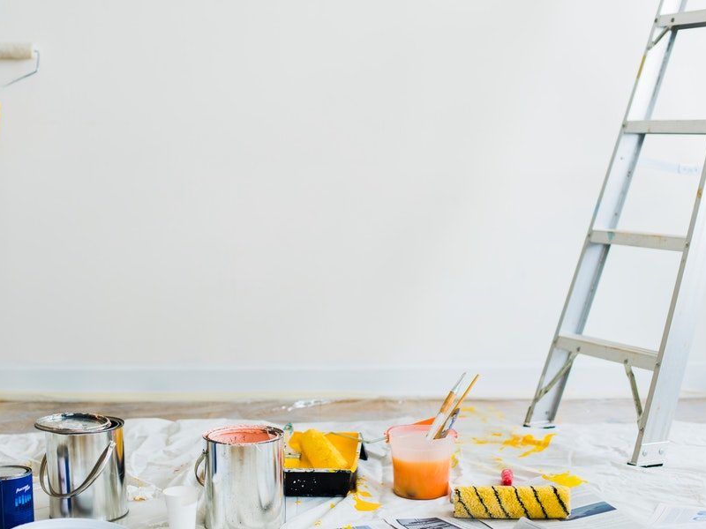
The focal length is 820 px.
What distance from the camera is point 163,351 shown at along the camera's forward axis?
105 inches

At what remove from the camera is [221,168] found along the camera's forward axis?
2665 millimetres

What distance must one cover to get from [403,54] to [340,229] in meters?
0.61

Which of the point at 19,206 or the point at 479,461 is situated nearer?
the point at 479,461

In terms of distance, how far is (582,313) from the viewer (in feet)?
7.72

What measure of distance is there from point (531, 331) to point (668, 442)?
80 cm

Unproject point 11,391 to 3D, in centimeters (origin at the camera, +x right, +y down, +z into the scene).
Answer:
(-108, 40, 258)

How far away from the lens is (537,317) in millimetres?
2798

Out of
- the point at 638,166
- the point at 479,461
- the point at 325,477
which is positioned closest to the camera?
the point at 325,477

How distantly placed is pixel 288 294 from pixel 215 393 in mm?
398

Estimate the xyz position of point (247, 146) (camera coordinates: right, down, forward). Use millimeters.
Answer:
(-343, -383, 2672)

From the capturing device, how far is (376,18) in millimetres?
2672

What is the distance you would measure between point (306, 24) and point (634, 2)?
109 centimetres

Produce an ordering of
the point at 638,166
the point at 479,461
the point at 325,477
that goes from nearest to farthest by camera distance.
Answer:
the point at 325,477 → the point at 479,461 → the point at 638,166

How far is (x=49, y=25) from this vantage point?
8.44ft

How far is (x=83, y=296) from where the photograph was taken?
2.63 m

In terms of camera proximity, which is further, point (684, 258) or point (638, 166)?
point (638, 166)

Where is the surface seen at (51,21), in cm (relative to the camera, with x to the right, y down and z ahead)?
(-95, -77, 257)

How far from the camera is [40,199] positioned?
8.55ft

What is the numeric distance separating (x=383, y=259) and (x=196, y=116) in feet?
2.51

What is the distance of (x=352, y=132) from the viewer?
2697 mm

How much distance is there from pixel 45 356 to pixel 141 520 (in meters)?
1.33

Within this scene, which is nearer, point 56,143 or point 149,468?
point 149,468
